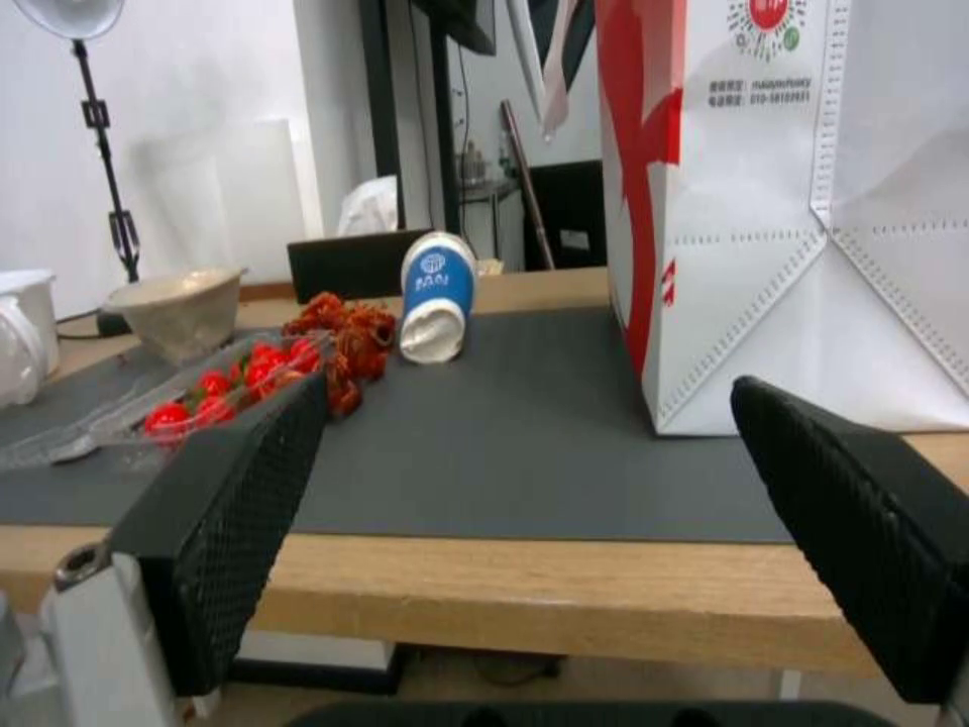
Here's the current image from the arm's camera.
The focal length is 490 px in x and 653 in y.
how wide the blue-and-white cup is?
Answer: That'd be about 7.3 cm.
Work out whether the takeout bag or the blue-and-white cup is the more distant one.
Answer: The blue-and-white cup, it's more distant.
